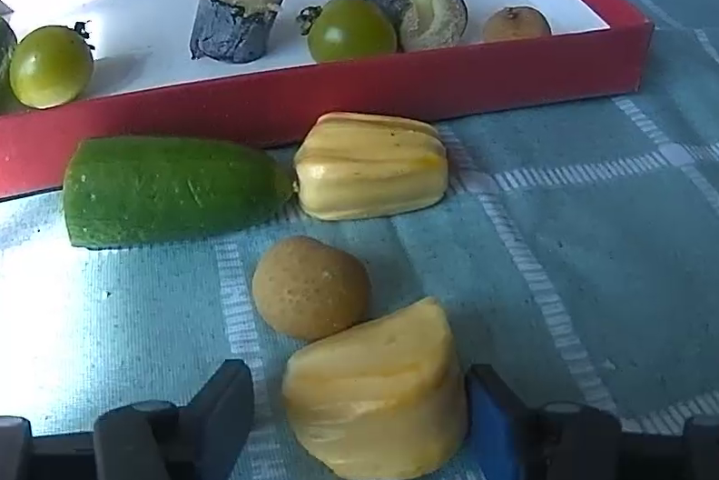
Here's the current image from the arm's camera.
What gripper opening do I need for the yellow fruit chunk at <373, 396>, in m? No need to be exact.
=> 0.04 m
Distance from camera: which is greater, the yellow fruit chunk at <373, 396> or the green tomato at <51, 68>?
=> the green tomato
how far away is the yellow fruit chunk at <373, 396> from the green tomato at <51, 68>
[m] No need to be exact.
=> 0.18 m
